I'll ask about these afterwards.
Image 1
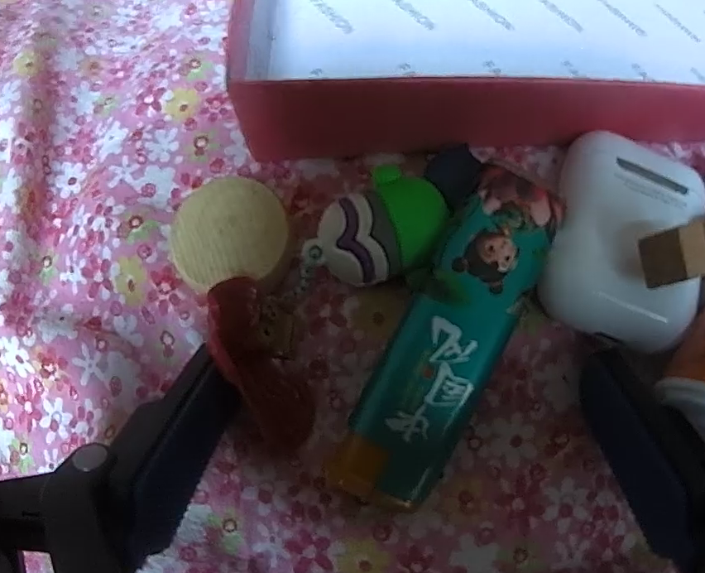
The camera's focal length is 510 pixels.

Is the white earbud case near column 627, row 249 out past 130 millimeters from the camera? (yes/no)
no
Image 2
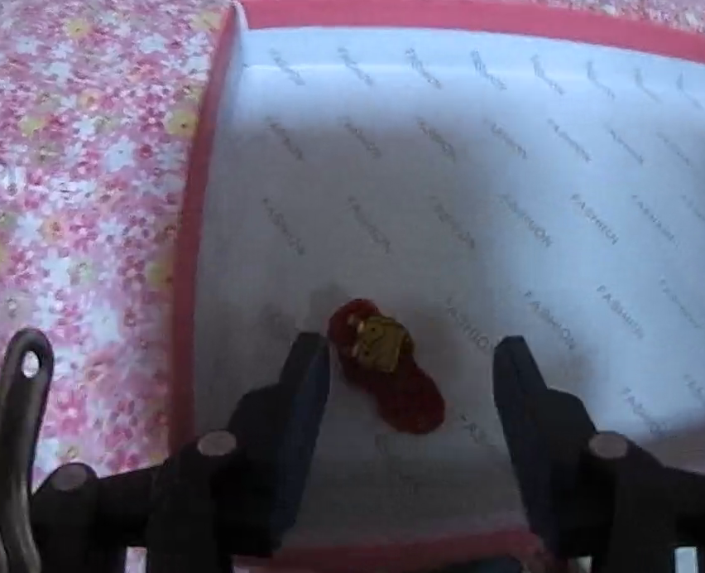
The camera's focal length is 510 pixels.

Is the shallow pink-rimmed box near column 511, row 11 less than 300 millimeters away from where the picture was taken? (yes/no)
yes
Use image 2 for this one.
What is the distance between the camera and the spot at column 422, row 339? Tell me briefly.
145 millimeters, roughly.
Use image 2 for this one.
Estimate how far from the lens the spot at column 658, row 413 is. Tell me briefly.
Approximately 139 millimeters.
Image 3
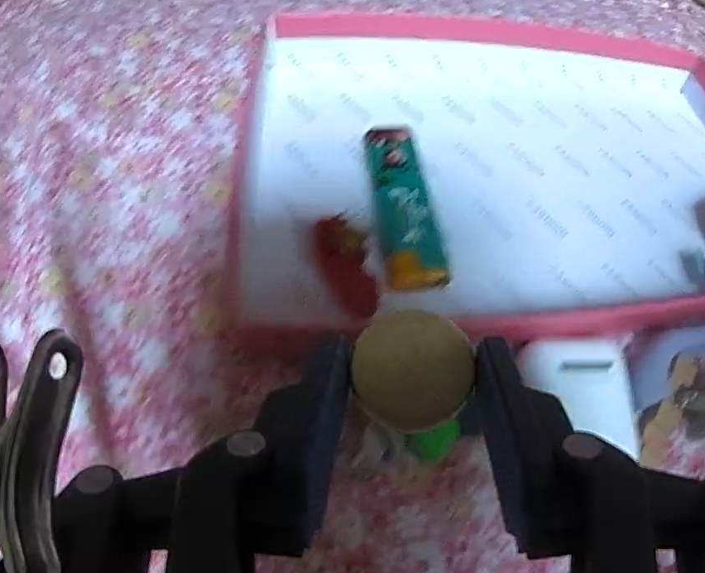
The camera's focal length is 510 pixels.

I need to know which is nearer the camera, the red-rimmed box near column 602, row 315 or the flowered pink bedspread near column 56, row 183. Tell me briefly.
the red-rimmed box
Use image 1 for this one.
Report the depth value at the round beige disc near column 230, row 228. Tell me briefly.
Looks like 119 millimeters.
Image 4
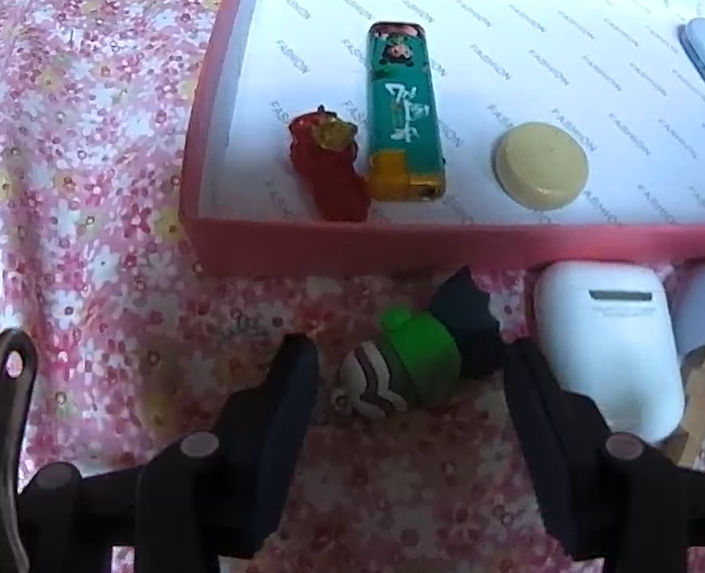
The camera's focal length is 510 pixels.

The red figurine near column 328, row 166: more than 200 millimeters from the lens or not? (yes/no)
no
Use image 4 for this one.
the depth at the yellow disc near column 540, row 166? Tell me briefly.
Estimated at 151 millimeters.
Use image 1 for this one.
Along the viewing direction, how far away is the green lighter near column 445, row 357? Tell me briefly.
About 102 millimeters.
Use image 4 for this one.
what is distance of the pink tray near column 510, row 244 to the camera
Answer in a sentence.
I'd estimate 131 millimeters.
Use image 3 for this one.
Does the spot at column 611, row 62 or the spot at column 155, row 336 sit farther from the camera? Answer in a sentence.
It would be the spot at column 611, row 62.
